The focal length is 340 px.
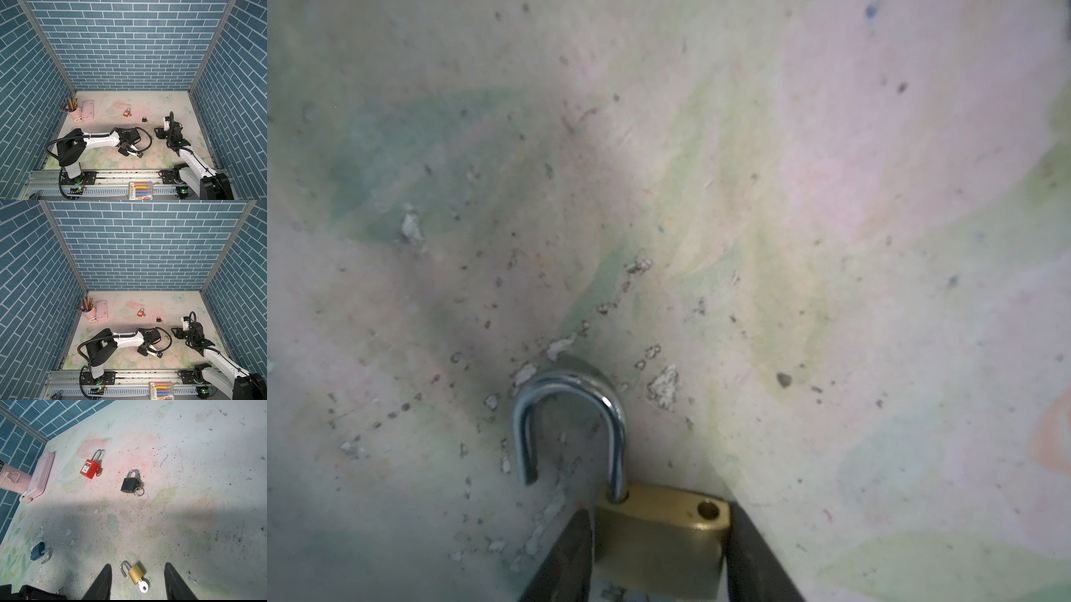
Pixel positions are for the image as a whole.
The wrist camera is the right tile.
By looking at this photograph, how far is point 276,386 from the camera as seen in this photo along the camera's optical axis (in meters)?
0.089

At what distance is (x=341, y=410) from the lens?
9.0 centimetres

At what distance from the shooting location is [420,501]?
0.319 ft

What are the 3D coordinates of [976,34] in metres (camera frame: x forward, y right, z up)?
(0.061, 0.050, 0.040)

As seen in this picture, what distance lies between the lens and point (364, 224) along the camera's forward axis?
0.247 ft

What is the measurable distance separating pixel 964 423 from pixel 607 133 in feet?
0.329

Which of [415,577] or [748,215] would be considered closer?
[748,215]

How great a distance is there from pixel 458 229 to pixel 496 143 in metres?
0.020

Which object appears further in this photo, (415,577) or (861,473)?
(415,577)

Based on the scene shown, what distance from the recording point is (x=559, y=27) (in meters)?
0.064

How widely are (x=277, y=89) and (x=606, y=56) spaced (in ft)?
0.221

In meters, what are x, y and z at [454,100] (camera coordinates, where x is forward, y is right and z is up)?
(0.068, -0.042, 0.036)

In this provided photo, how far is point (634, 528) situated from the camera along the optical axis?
83 mm

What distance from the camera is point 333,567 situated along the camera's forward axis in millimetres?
109

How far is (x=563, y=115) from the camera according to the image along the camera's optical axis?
6.7 centimetres

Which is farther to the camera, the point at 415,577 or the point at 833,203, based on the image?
the point at 415,577

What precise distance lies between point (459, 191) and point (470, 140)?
0.033 feet
